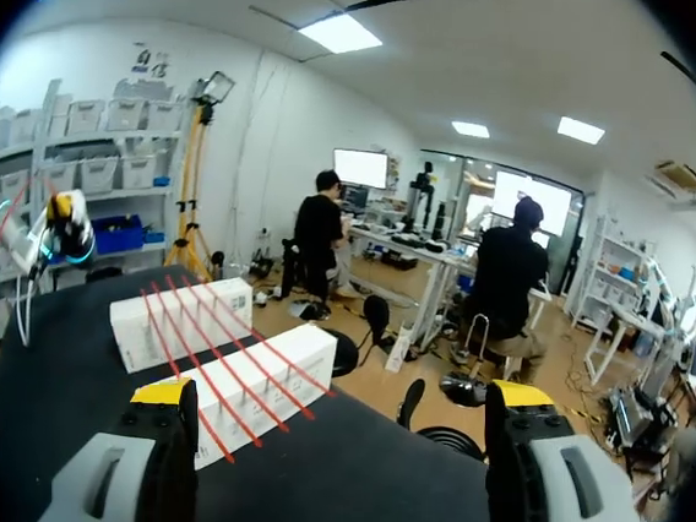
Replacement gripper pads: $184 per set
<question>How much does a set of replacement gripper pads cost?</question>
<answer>$184</answer>
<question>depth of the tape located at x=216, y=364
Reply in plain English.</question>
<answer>Roughly 262 mm.</answer>
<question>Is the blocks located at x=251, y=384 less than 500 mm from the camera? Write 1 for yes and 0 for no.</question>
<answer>1</answer>
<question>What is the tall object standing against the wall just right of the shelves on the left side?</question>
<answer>It is a tripod stand with a work light on top.</answer>
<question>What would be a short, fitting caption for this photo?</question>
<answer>Robotics workshop with people at work</answer>
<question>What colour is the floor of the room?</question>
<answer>The floor is a light brown or tan colour.</answer>
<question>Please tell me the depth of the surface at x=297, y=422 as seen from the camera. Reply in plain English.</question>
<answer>The depth is 319 mm.</answer>
